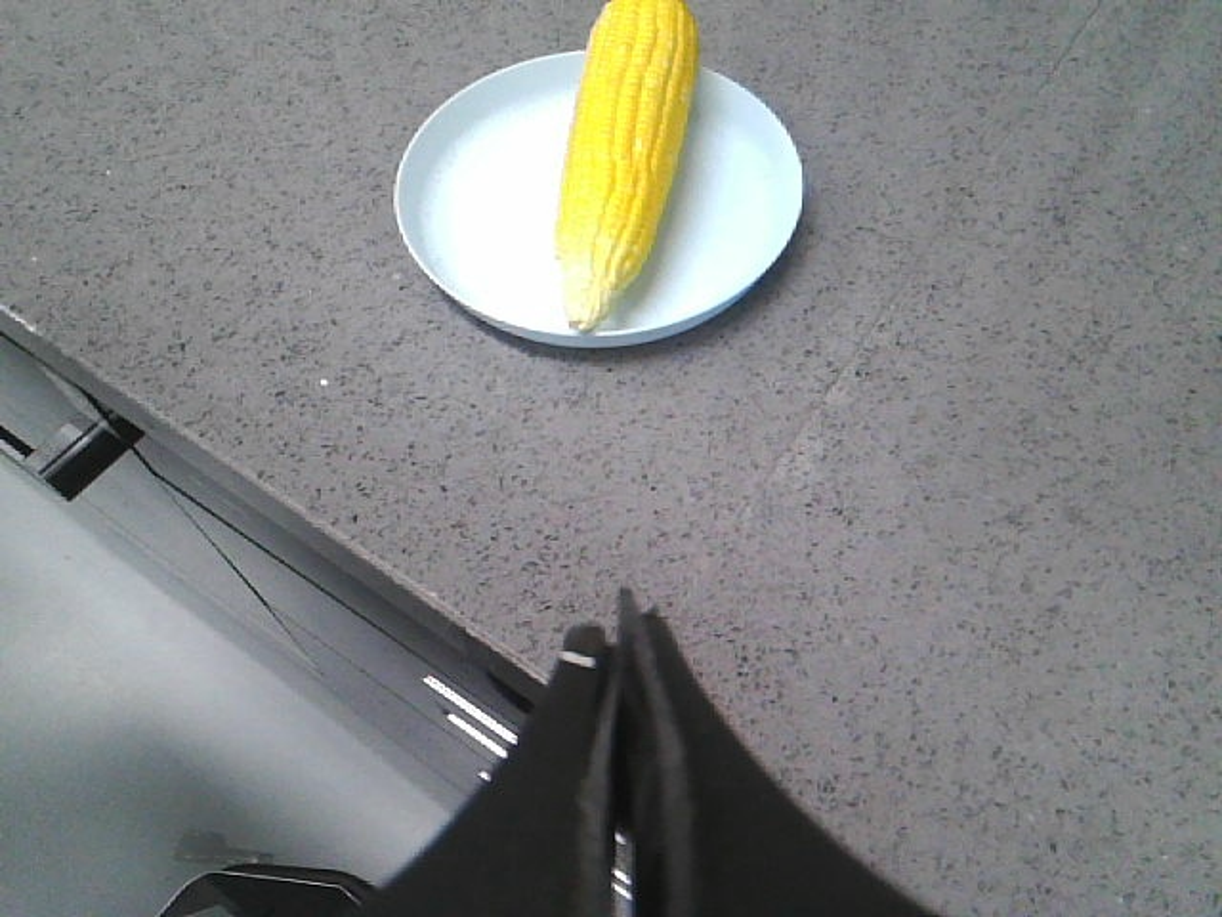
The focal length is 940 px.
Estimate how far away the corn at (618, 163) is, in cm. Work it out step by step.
Actual size ≈ 4.5 cm
Edge pixels: (567, 153), (672, 174)
Size in pixels = √((672 - 567)² + (174 - 153)²) = 107 px
Depth = focal length · actual size / size in pixels = 940 · 4.5 / 107 = 39.5 cm
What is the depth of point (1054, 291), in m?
0.410
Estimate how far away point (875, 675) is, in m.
0.321
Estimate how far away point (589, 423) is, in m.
0.381
